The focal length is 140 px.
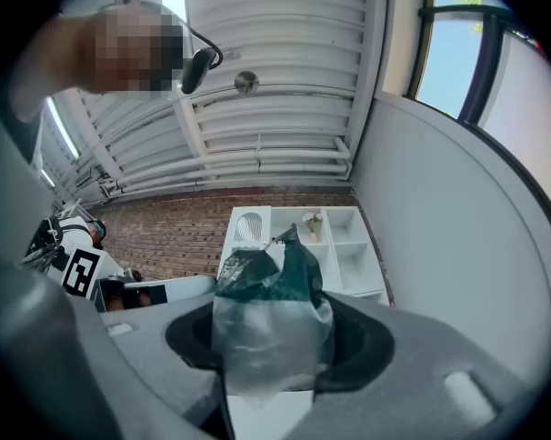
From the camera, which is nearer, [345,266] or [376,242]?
[345,266]

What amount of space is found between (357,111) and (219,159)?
5.224 ft

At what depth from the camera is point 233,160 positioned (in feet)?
4.670

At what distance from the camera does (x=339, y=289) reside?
0.696 meters

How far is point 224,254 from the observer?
86.3cm

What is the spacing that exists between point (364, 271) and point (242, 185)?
1621 mm

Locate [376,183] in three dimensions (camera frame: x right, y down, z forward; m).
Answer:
(1.020, -0.373, 1.166)

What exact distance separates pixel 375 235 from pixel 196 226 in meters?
1.922

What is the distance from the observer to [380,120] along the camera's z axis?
0.941 meters

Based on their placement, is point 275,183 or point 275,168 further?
point 275,183

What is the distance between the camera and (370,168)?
1.248 meters

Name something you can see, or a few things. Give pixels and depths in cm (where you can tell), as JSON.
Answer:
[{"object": "green pack", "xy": [266, 297]}, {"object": "brick wall", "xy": [161, 233], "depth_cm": 139.1}, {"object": "white shelf", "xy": [352, 253], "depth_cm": 97.9}, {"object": "small flower vase", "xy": [311, 225], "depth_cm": 102.4}]

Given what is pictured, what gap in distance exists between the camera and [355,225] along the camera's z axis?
3.421 ft

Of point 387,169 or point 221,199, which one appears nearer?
point 387,169

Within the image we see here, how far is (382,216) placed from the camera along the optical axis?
111.4cm

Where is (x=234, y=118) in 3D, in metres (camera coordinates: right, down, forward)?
(-0.495, -1.194, 1.373)

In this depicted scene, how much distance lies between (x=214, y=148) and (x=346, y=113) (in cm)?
173.4

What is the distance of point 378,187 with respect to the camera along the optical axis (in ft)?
3.768
